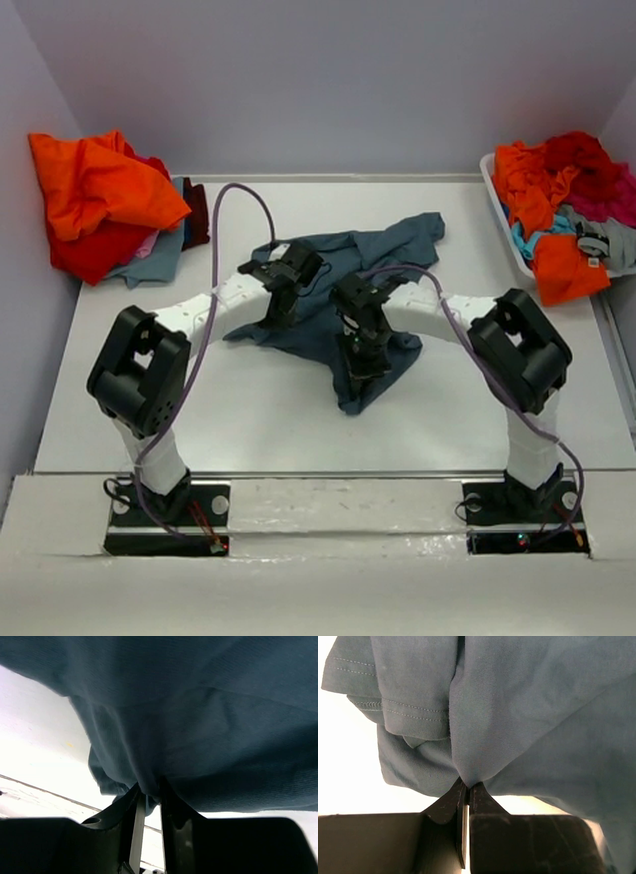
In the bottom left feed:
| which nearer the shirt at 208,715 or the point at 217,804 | the shirt at 208,715 |
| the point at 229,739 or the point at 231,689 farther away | the point at 229,739 |
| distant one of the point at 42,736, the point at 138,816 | the point at 42,736 |
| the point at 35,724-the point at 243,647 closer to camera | the point at 243,647 |
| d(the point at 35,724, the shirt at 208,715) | 117 mm |
